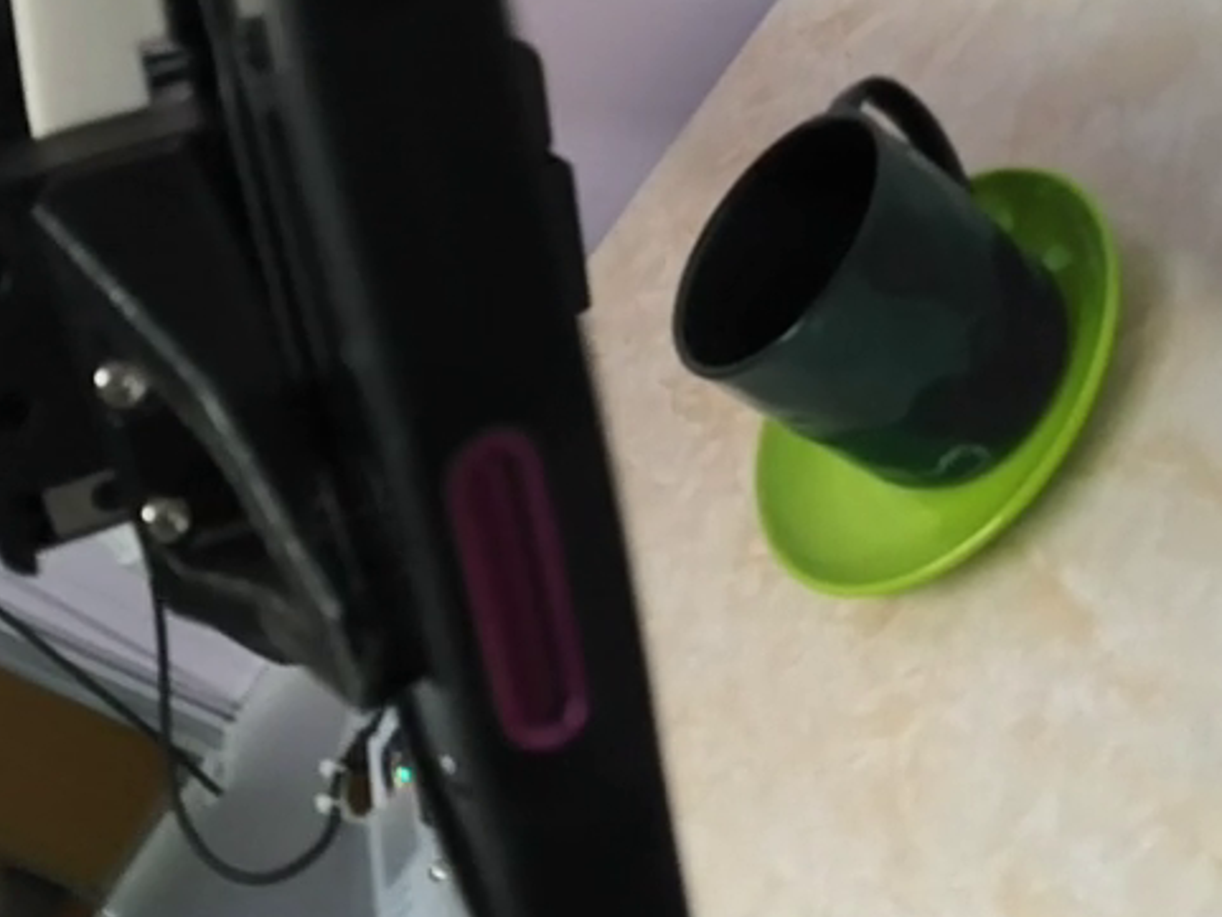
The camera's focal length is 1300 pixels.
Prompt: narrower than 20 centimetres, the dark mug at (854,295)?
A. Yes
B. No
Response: A

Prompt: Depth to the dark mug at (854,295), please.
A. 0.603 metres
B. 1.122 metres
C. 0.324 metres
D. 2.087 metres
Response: C

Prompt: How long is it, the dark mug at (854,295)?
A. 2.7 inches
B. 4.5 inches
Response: B

